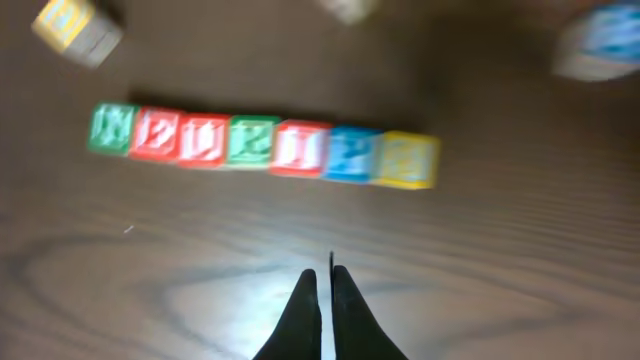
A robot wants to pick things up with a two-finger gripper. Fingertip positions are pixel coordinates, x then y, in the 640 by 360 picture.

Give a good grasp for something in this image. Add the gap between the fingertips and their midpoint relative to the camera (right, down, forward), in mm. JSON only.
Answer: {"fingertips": [[257, 187], [266, 109]], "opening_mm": 54, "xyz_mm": [-38, -21, 222]}

